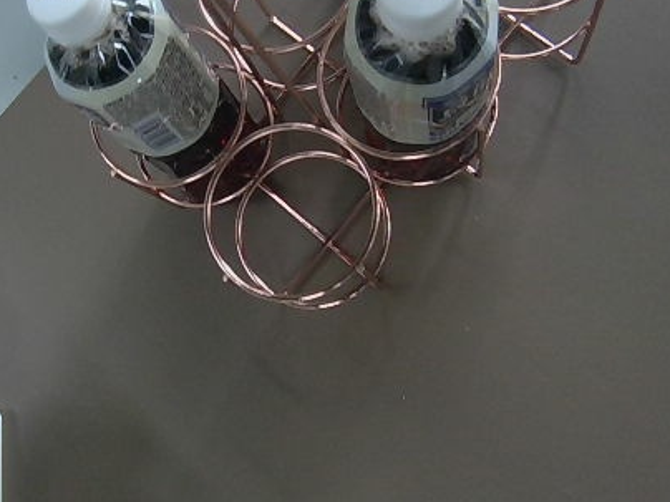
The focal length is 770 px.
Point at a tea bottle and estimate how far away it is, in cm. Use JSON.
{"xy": [422, 47], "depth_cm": 28.3}
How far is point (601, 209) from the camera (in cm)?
44.2
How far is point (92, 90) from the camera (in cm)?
31.2
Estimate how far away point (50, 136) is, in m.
0.54
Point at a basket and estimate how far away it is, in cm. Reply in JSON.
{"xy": [382, 216], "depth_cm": 46.9}
